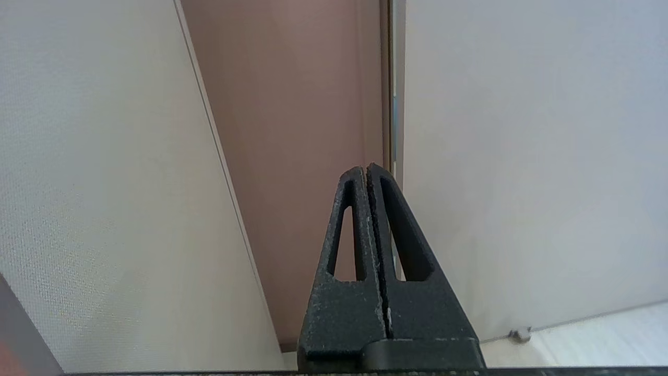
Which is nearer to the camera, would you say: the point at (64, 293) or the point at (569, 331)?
point at (64, 293)
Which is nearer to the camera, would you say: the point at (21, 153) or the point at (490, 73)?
point at (21, 153)
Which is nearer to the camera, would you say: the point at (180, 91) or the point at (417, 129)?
point at (180, 91)
